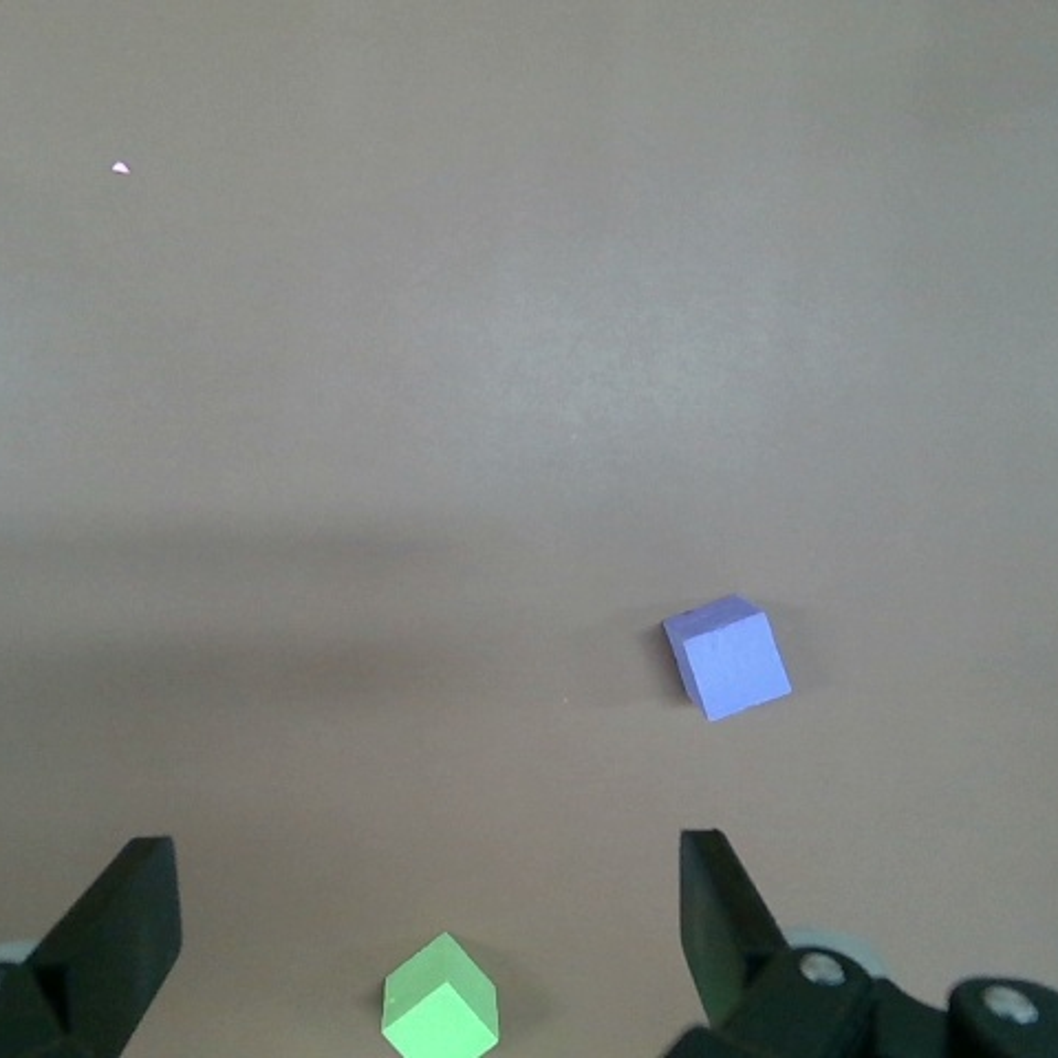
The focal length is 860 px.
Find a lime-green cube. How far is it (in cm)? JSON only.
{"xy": [441, 999], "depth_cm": 58.9}
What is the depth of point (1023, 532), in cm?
61.2
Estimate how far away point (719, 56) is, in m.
0.57
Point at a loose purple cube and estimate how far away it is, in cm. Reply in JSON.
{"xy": [728, 657], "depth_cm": 56.1}
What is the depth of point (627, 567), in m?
0.61
